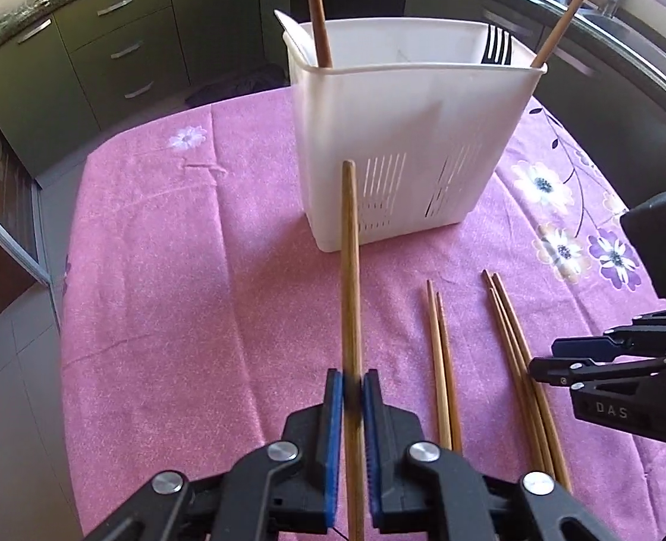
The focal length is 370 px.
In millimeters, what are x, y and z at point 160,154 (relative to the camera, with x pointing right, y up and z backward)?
(-181, 123, -340)

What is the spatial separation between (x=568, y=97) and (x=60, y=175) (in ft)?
6.357

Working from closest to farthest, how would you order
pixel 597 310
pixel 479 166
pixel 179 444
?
pixel 179 444 < pixel 479 166 < pixel 597 310

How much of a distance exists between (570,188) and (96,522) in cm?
52.7

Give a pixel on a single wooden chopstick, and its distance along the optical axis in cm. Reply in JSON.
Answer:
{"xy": [351, 271], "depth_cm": 13.1}

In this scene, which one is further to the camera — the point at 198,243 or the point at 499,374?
the point at 198,243

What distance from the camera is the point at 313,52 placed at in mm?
163

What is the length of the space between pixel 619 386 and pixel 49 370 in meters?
1.350

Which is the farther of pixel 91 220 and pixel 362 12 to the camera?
pixel 362 12

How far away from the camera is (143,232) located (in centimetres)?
28.9

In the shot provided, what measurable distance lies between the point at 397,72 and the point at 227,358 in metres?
0.200

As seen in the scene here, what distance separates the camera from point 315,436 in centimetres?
8.4

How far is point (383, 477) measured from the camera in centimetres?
7.0

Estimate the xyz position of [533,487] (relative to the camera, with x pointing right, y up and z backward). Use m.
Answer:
(0.041, -0.044, -0.057)

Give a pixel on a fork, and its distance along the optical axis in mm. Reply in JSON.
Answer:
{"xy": [497, 48], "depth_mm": 191}

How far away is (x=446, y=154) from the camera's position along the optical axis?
0.688 feet

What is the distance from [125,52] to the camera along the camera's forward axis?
3.745 ft

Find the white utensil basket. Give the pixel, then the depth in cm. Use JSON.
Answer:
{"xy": [408, 140], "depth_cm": 19.1}

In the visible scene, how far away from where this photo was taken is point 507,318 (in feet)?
0.822

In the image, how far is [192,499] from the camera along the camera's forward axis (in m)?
0.062
